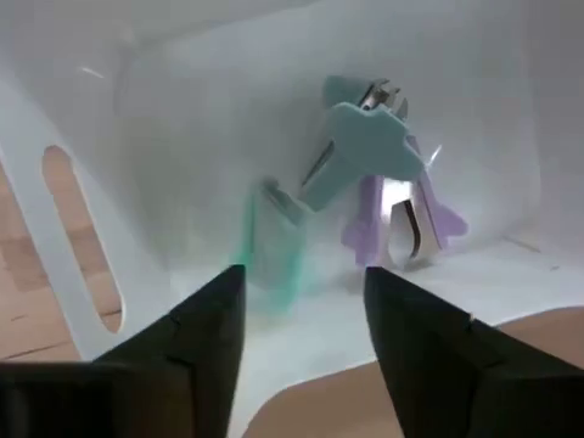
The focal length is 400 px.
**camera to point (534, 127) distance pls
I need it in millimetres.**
approx. 188 mm

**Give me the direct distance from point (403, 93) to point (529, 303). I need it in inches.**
approx. 3.9 in

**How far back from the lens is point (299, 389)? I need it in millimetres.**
approx. 200 mm

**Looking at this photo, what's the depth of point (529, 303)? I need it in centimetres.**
approx. 14.5 cm

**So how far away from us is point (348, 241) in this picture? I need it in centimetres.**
approx. 18.5 cm

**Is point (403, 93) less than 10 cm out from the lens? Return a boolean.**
false

